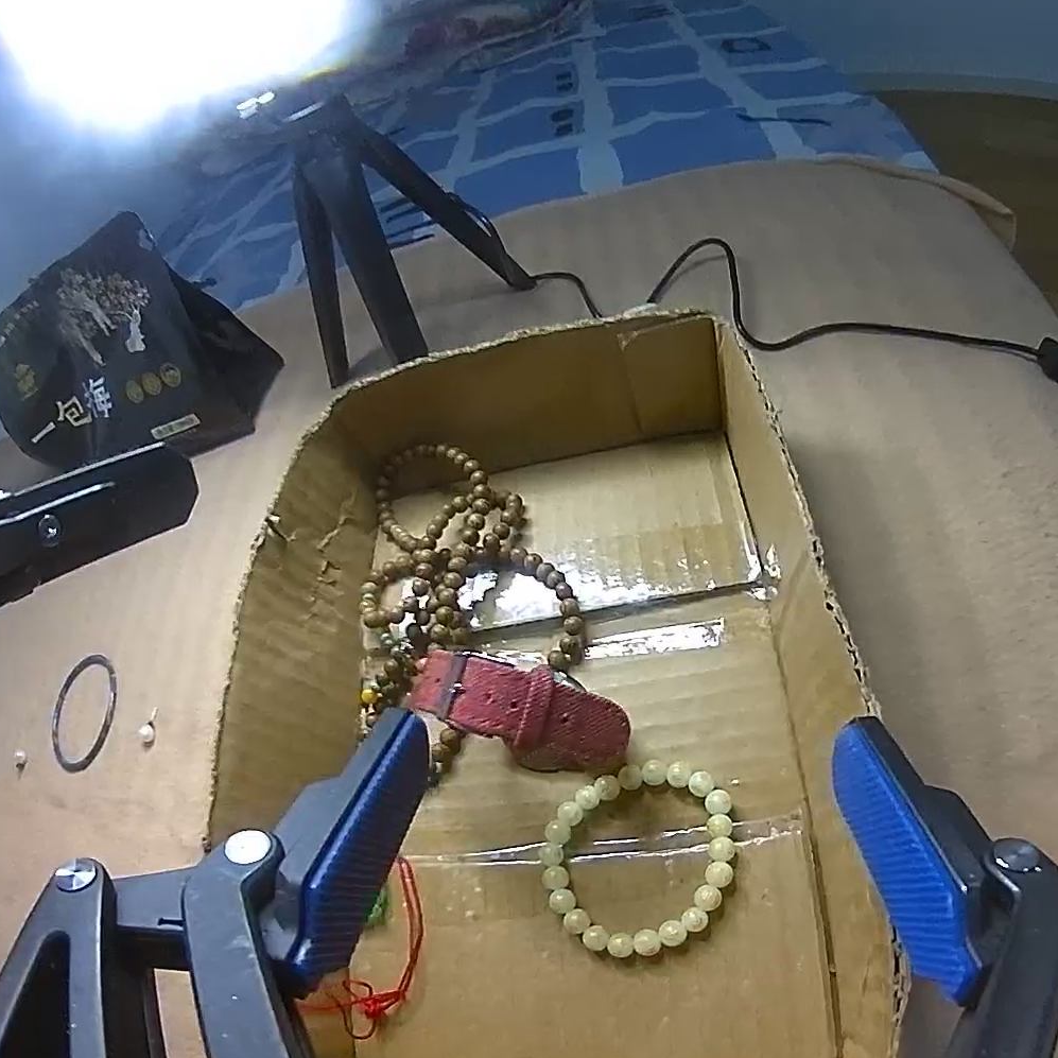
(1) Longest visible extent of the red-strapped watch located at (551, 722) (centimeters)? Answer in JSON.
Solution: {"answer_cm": 6.3}
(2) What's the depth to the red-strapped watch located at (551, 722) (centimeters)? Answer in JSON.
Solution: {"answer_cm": 16.4}
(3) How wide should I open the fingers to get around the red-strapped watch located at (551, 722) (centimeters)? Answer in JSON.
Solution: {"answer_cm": 2.2}
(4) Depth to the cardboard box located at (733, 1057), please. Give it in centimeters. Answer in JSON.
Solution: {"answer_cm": 14.1}
